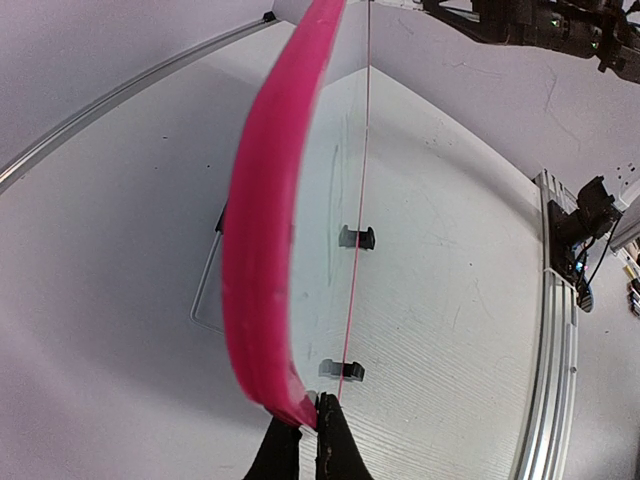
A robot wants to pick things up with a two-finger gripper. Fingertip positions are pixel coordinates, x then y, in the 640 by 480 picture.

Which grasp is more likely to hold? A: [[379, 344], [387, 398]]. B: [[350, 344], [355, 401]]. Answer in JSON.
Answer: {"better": "B", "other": "misses"}

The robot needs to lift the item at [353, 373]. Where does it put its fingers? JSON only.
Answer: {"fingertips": [[353, 354], [353, 390]]}

